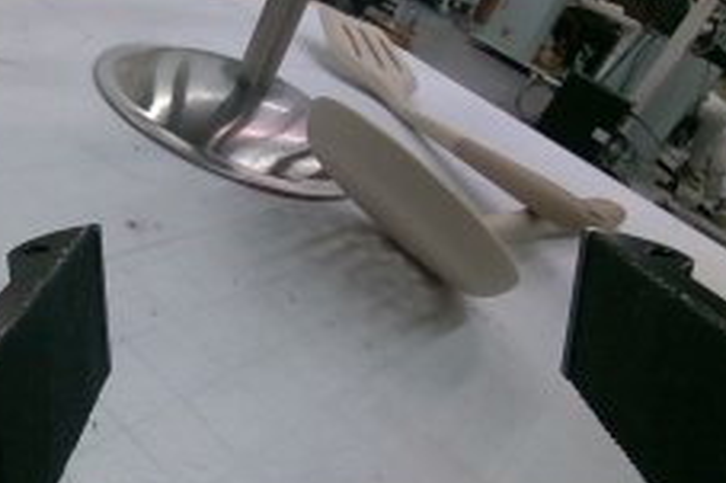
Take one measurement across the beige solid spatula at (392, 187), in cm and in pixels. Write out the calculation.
Real size ≈ 9.2 cm
Opposite edges: (308, 122), (515, 283)
Apparent size = √((515 - 308)² + (283 - 122)²) = 262 px
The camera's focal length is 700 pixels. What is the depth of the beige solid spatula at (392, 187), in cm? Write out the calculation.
Distance = focal length · real size / apparent size = 700 · 9.2 / 262 = 24.6 cm
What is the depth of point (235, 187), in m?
0.293
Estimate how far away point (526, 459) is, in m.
0.221
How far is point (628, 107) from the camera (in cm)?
272.6
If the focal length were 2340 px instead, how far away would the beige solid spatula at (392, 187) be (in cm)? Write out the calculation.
Distance = focal length · real size / apparent size = 2340 · 9.2 / 262 = 82.2 cm
